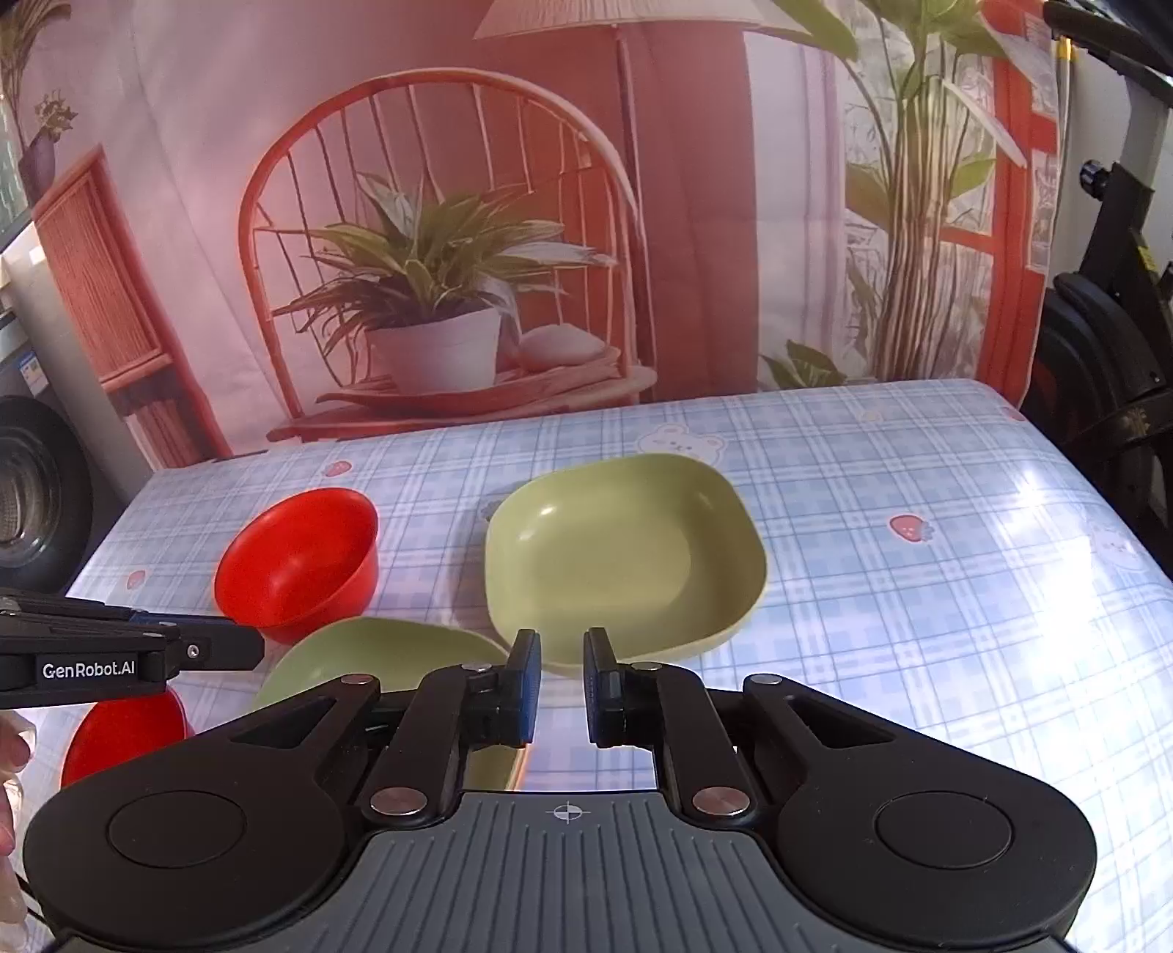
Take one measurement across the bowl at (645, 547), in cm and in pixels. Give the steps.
Physical span ≈ 14.8 cm
Edge pixels: (486, 584), (760, 541)
Span in the image = √((760 - 486)² + (584 - 541)²) = 277 px
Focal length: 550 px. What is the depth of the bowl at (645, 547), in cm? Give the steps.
Depth = focal length · physical span / span in the image = 550 · 14.8 / 277 = 29.4 cm
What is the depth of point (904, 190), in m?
0.386
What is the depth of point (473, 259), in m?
0.473
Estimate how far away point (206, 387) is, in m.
0.563
